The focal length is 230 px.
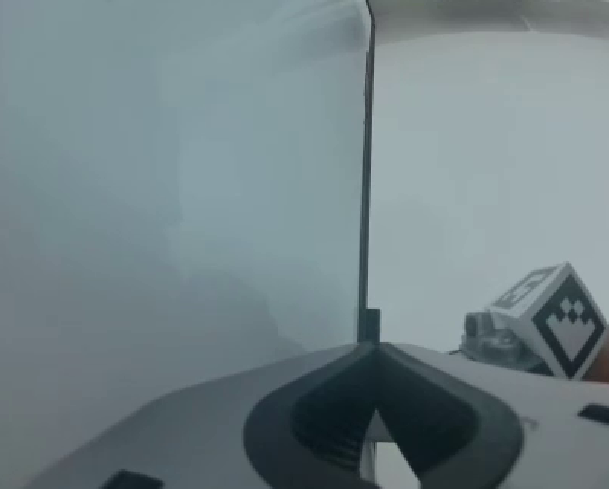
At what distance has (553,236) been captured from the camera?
0.503m

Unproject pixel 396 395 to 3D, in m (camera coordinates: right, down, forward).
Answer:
(0.035, 0.066, 0.085)

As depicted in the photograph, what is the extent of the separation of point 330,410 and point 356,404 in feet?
0.069

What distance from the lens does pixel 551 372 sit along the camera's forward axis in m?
0.076

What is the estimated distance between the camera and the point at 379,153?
3.089ft

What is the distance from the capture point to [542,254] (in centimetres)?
51.8

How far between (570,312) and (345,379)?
14.1 centimetres

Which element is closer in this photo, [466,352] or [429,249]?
[466,352]

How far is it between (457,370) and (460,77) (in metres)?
1.376

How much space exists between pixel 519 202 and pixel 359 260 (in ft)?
2.625

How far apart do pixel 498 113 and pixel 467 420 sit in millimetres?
1202

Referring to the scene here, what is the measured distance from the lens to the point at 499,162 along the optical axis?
65.5 cm

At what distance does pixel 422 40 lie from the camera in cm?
99.8

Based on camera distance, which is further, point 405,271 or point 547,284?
point 405,271

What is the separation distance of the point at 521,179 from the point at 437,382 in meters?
0.981

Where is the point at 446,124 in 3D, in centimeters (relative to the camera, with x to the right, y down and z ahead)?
(60.3, -54.3, 80.7)

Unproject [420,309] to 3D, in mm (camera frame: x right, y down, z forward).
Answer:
(389, 235, 715)

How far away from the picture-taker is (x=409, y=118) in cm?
90.6

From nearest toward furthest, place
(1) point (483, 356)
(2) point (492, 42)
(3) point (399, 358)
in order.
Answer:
1. (3) point (399, 358)
2. (1) point (483, 356)
3. (2) point (492, 42)

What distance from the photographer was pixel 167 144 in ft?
0.291

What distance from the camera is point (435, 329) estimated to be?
673mm

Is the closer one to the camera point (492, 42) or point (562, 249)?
point (562, 249)

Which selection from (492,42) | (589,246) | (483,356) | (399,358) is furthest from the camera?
(492,42)
